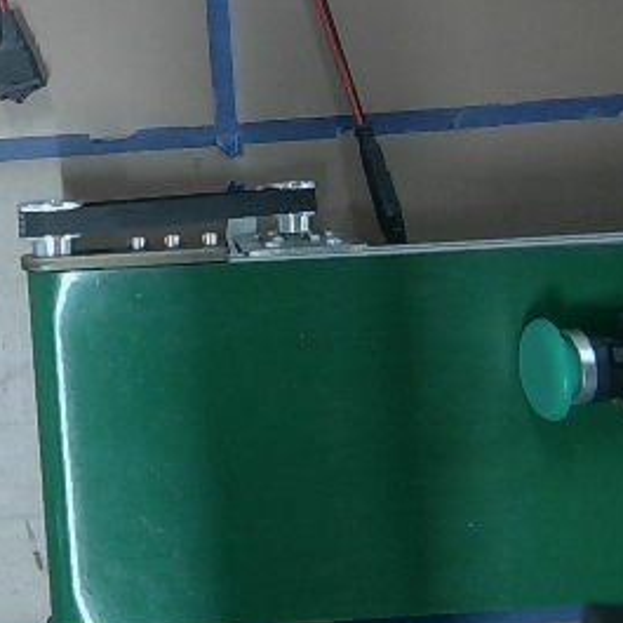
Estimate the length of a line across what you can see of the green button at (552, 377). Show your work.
Physical size ≈ 3.7 cm
Edge pixels: (533, 320), (565, 414)
Size in the image = √((565 − 533)² + (414 − 320)²) = 99 px
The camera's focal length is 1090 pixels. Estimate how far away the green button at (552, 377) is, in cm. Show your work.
Depth = focal length × physical size ÷ size in the image = 1090 × 3.7 ÷ 99 = 40.7 cm
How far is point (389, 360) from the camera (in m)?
0.430
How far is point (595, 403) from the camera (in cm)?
43.3
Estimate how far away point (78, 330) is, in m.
0.428
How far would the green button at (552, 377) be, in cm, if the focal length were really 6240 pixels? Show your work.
Depth = focal length × physical size ÷ size in the image = 6240 × 3.7 ÷ 99 = 233.2 cm
